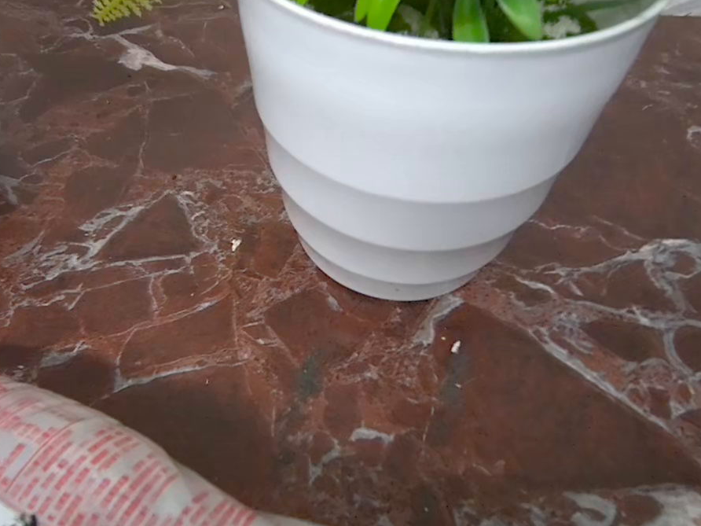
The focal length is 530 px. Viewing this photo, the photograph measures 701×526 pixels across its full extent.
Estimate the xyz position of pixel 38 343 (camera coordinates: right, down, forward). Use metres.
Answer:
(-0.122, 0.030, 0.196)

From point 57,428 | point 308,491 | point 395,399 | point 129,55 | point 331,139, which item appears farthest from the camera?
point 129,55

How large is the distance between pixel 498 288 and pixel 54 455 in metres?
0.175

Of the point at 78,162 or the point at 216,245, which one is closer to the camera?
the point at 216,245

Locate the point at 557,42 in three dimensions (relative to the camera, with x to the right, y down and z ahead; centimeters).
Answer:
(4.6, -4.7, 12.5)

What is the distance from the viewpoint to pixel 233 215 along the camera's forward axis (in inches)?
9.66

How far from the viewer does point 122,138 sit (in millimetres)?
274

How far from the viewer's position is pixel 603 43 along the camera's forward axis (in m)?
0.130

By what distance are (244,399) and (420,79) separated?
0.394 feet

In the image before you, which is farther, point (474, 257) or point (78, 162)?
point (78, 162)

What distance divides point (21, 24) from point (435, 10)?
13.01 inches

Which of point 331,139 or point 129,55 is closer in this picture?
point 331,139

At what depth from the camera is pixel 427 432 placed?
18.9 centimetres

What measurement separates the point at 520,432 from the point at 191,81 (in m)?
0.251

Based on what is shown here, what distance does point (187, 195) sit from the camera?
25.1 centimetres

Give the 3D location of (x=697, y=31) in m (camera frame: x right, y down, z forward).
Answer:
(0.231, -0.147, 0.383)

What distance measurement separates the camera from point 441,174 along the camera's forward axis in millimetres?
152

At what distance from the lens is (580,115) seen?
0.500 feet

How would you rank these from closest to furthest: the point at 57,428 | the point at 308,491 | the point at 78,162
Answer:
the point at 57,428 → the point at 308,491 → the point at 78,162

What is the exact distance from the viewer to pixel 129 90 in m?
0.302

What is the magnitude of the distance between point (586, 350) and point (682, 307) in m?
0.050

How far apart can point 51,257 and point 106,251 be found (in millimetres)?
24

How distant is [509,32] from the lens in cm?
13.6
